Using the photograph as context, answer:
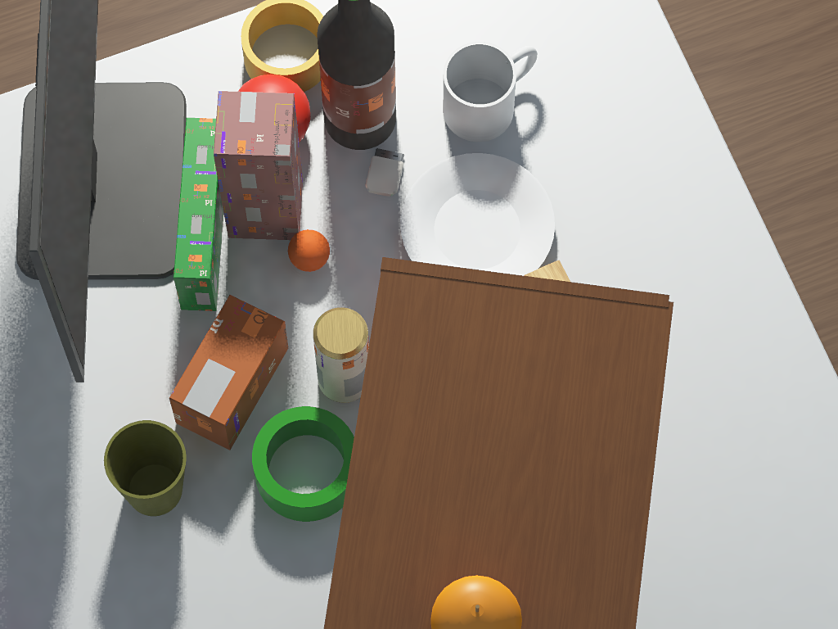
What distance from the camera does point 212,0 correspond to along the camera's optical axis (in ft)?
12.209

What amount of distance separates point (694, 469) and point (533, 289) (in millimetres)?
778

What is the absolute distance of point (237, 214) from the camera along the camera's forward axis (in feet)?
8.679

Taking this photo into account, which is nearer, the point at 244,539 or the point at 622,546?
the point at 622,546

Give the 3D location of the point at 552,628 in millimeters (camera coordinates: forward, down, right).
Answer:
(1790, 213, 91)

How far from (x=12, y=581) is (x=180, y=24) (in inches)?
51.85

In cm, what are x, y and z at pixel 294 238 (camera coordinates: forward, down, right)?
(266.6, -7.6, -12.6)

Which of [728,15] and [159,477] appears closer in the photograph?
[159,477]

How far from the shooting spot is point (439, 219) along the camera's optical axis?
2708 millimetres

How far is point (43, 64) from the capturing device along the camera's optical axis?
89.90 inches

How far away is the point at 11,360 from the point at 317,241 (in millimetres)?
331

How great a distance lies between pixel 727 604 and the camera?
2564mm

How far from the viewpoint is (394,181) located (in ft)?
8.915

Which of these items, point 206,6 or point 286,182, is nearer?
point 286,182

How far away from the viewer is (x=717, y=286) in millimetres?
2685

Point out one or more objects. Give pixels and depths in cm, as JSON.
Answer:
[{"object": "monitor", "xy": [96, 171], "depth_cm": 271.5}]

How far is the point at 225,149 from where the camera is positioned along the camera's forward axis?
8.253 ft

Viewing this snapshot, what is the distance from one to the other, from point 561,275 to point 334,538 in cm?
34.5
